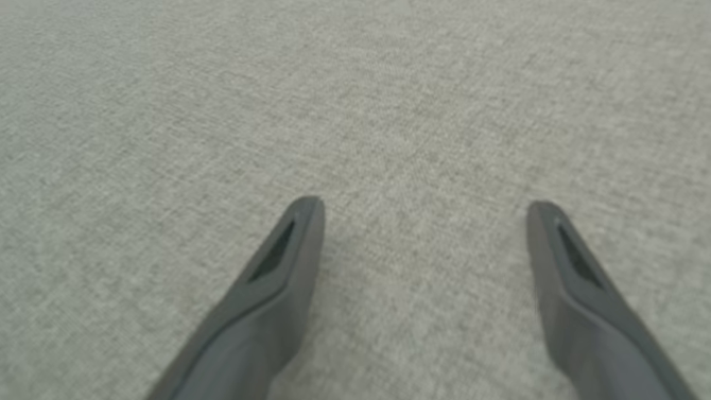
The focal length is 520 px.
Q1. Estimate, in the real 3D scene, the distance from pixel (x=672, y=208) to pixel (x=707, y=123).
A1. Approximately 29 mm.

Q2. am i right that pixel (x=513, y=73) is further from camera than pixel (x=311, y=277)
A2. Yes.

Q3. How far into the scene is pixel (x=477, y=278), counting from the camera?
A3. I'd estimate 95 mm.

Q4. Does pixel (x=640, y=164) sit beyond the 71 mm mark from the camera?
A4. Yes.

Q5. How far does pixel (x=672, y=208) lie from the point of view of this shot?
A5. About 94 mm.

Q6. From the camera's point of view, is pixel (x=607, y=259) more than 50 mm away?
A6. Yes.

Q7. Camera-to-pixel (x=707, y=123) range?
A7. About 107 mm from the camera.

